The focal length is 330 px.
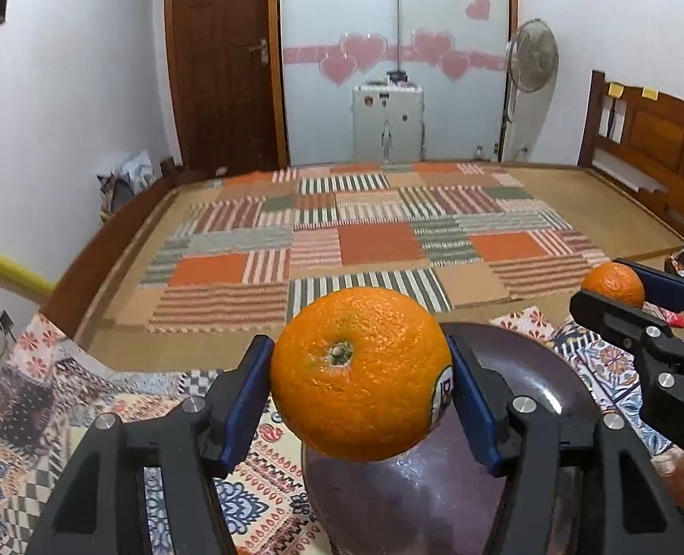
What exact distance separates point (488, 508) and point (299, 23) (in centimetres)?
209.9

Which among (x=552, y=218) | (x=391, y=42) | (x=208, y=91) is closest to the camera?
(x=552, y=218)

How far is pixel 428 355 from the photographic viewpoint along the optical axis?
9.2 cm

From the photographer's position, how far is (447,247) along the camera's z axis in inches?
28.15

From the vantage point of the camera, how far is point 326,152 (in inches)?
76.61

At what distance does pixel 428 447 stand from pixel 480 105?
7.218ft

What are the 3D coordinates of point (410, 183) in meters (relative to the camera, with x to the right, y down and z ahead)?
(0.223, -0.308, 1.025)

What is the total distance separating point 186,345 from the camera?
514 millimetres

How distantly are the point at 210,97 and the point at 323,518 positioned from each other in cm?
269.8

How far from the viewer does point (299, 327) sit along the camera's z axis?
0.105 metres

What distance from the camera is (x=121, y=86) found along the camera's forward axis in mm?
1455

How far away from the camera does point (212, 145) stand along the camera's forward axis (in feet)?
7.731

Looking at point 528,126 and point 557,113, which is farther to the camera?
point 528,126

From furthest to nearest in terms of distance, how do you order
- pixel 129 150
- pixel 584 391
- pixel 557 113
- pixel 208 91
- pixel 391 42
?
pixel 208 91, pixel 129 150, pixel 391 42, pixel 557 113, pixel 584 391

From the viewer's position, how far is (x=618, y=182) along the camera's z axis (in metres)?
1.051

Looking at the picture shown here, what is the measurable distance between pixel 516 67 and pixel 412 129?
0.660m

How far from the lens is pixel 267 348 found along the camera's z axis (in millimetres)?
108

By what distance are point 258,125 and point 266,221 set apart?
181.7 centimetres

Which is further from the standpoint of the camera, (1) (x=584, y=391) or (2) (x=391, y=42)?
(2) (x=391, y=42)

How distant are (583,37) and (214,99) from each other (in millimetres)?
2537

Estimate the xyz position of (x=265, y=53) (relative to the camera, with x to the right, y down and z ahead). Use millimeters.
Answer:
(-601, -1650, 1958)

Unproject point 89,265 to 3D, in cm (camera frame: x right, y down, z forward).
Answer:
(-59.4, -1.8, 59.3)
